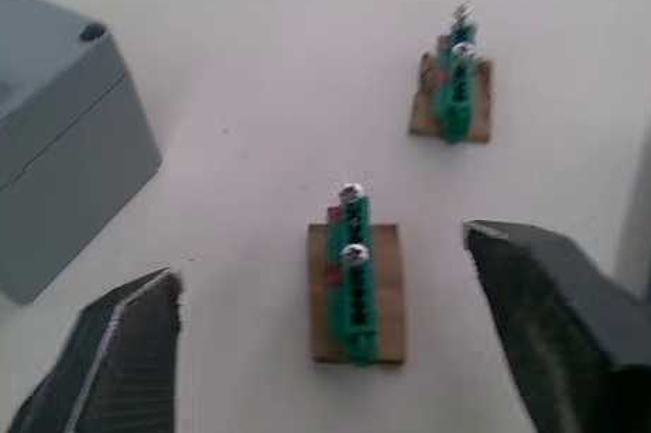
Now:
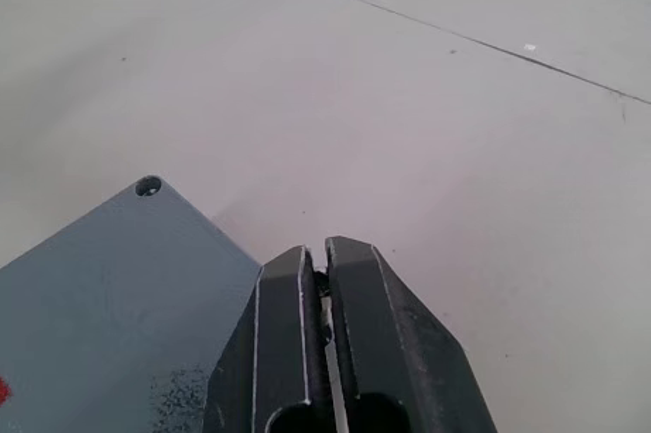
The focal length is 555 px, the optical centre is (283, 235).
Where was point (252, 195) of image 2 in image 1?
out of view
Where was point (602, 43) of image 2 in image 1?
out of view
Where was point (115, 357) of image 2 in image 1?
out of view
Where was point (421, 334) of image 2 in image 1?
on the gripper
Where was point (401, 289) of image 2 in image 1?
on the gripper
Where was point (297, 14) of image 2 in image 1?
out of view
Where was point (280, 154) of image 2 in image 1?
out of view
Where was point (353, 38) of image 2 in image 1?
out of view
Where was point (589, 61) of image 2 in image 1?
out of view
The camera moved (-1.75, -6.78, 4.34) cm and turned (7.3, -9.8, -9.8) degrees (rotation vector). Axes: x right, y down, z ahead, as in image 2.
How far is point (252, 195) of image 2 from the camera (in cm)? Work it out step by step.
Match in image 1: out of view, so can't triangulate
Estimated depth ~ 19.8 cm
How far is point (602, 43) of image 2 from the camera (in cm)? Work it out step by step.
Match in image 1: out of view, so can't triangulate
Estimated depth ~ 25.0 cm
